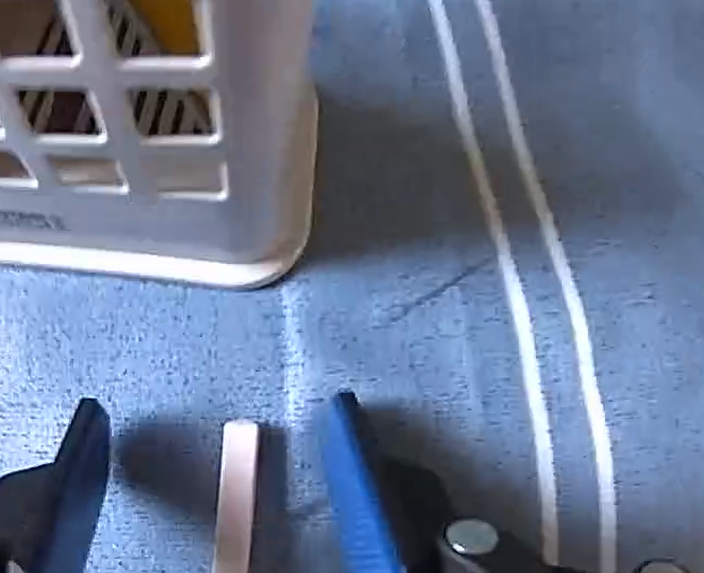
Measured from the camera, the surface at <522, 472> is 132 millimeters away.
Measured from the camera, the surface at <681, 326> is 149 millimeters away.
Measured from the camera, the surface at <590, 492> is 132 millimeters away.
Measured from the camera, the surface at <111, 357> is 132 millimeters away.
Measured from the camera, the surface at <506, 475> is 132 millimeters away.
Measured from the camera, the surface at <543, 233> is 155 millimeters away.
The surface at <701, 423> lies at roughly 140 millimeters from the camera.
